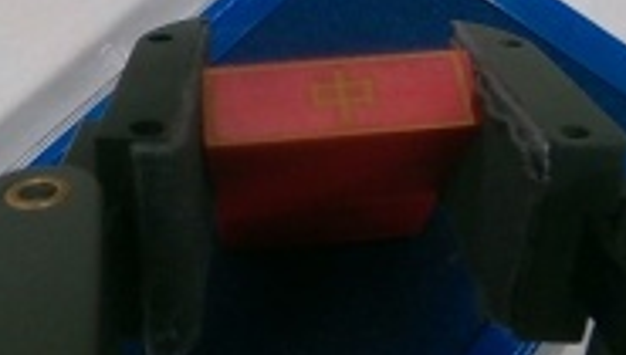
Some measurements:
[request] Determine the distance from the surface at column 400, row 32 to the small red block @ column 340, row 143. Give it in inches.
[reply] 2.0 in
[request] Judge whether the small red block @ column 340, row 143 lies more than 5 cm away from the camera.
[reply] yes
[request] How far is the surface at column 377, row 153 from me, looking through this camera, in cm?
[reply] 9.9 cm
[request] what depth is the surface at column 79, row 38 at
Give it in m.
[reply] 0.152 m
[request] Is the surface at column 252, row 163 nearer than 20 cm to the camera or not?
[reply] yes
